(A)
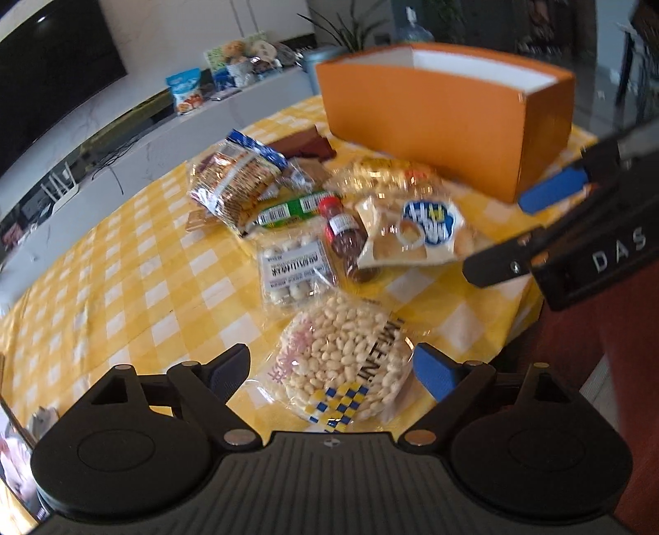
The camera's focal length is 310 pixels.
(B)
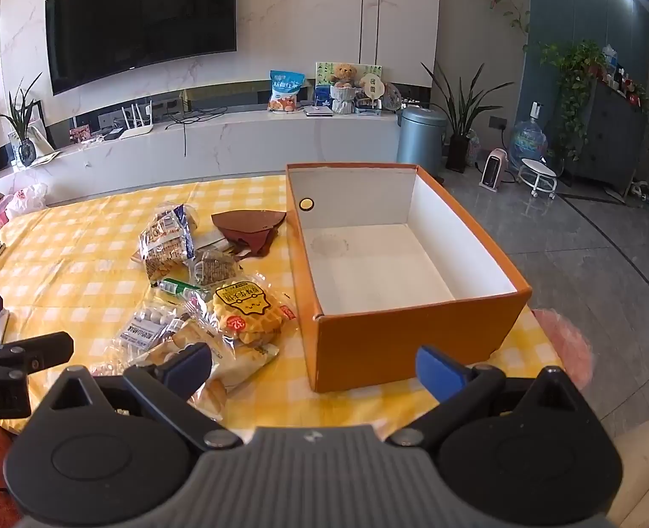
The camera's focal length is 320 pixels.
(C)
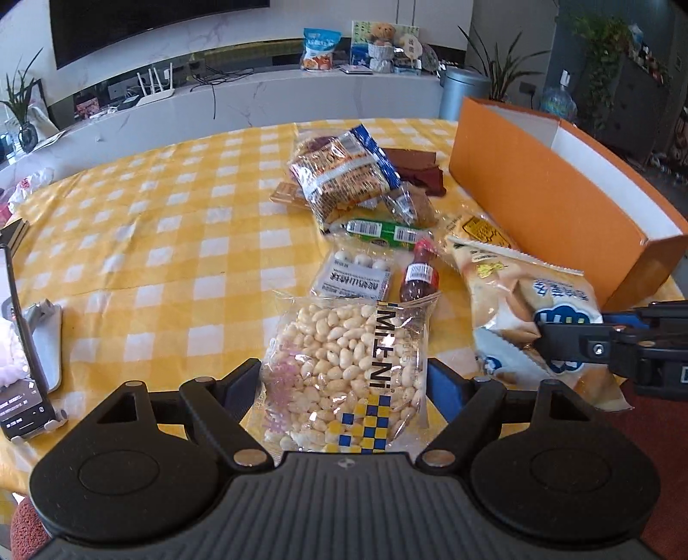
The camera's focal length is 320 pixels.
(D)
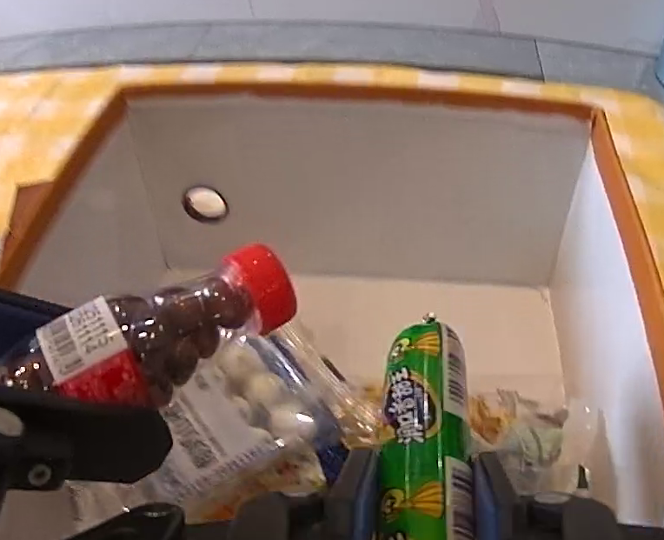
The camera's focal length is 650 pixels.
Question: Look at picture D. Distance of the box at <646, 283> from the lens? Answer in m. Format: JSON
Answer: {"result_m": 0.187}

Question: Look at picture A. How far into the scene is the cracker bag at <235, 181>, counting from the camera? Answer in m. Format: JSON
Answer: {"result_m": 0.287}

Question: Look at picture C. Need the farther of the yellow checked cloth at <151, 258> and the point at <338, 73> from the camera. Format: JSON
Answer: {"result": "point at <338, 73>"}

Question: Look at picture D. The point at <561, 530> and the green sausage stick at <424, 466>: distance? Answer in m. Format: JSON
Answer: {"result_m": 0.042}

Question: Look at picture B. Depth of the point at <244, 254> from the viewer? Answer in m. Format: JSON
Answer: {"result_m": 0.461}

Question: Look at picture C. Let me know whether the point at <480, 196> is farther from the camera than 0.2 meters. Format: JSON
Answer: {"result": true}

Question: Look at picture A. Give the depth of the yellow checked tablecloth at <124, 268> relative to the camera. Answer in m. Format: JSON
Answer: {"result_m": 0.335}

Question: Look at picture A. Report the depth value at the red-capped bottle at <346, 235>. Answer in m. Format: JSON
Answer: {"result_m": 0.241}

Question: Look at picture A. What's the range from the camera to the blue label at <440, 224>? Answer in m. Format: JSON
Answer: {"result_m": 0.205}

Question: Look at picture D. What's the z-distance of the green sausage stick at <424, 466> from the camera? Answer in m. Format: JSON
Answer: {"result_m": 0.130}

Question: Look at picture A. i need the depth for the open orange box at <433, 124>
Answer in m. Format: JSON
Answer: {"result_m": 0.270}

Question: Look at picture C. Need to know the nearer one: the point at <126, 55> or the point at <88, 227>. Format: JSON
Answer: {"result": "point at <88, 227>"}

